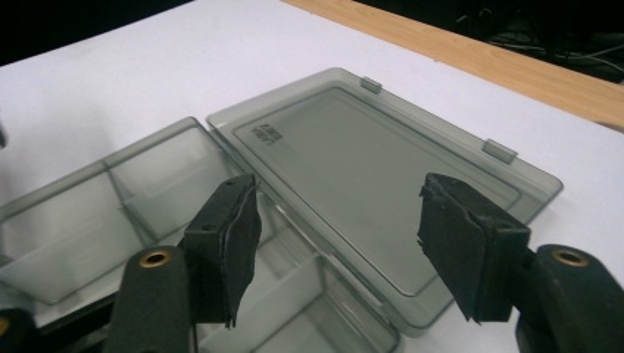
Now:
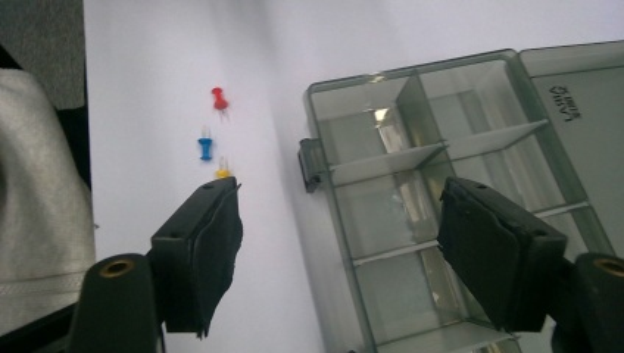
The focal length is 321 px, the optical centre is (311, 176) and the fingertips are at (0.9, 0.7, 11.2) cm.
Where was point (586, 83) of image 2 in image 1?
[284, 115]
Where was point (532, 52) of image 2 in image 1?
[222, 113]
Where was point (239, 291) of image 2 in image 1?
out of view
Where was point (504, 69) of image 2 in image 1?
[202, 133]
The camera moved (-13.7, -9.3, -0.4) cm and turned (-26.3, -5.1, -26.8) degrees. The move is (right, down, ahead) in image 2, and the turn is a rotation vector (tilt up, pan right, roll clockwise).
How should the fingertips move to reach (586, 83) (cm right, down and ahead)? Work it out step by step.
In image 1: (284, 115)
Lens distortion: small
Corrected for the turn = (284, 115) rotated by (26.3, 5.1, 26.8) degrees = (386, -60)
Parallax in x = 386 - 586 = -200 px
Pixels from centre = 386 - 311 = 75 px
Depth = (focal length * move right - pixels from centre * move ahead) / parallax = (321 * (-13.7) - 75 * (-0.4)) / (-200) = (-4397.7 - (-30)) / (-200) = -4367.7 / (-200) = 21.8 cm
Right of the camera: about 18.9 cm
Down from the camera: about -6.4 cm
Offset = (right, down, depth) - fingertips = (18.9, -6.4, 21.8) - (0.9, 0.7, 11.2) = (18.0, -7.1, 10.6) cm
Would the fingertips close on that exact spot? no
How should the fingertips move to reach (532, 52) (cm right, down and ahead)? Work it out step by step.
In image 1: (222, 113)
Lens distortion: small
Corrected for the turn = (222, 113) rotated by (26.3, 5.1, 26.8) degrees = (319, -100)
Parallax in x = 319 - 532 = -213 px
Pixels from centre = 319 - 311 = 8 px
Depth = (focal length * move right - pixels from centre * move ahead) / parallax = (321 * (-13.7) - 8 * (-0.4)) / (-213) = (-4397.7 - (-3.2)) / (-213) = -4394.5 / (-213) = 20.6 cm
Right of the camera: about 14.3 cm
Down from the camera: about -8.1 cm
Offset = (right, down, depth) - fingertips = (14.3, -8.1, 20.6) - (0.9, 0.7, 11.2) = (13.4, -8.8, 9.4) cm
Would the fingertips close on that exact spot? no
